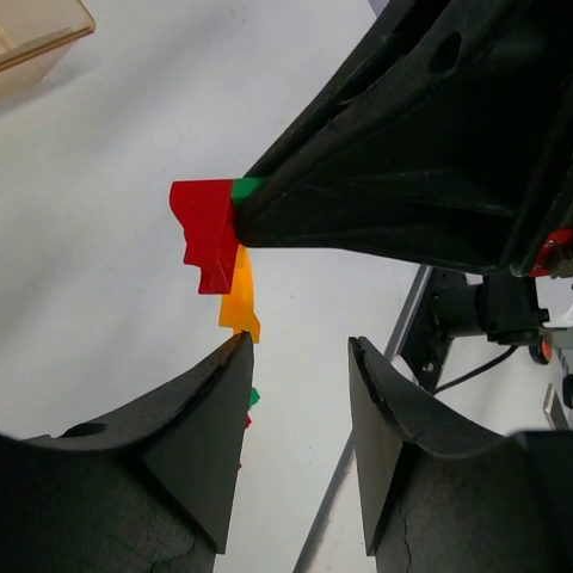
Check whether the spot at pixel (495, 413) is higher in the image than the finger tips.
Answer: No.
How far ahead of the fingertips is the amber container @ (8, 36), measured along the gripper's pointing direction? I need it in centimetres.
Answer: Roughly 19.7 centimeters.
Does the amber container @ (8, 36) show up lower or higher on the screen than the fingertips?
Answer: The amber container @ (8, 36) is higher in the photo.
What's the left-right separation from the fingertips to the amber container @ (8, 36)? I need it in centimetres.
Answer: It's 17.4 centimeters left.
